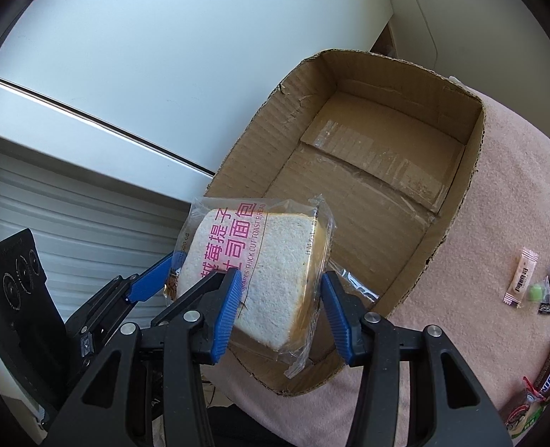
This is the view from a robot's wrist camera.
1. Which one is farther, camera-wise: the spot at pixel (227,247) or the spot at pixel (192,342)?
The spot at pixel (227,247)
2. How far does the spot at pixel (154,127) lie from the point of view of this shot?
17.3 centimeters
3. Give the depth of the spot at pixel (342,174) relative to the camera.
18.8 centimeters
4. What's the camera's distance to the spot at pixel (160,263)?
14.8 centimeters
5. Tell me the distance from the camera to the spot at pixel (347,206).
18.2 centimeters
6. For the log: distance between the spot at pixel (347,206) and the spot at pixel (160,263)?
16.0 centimeters
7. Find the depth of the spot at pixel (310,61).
16.7 centimeters
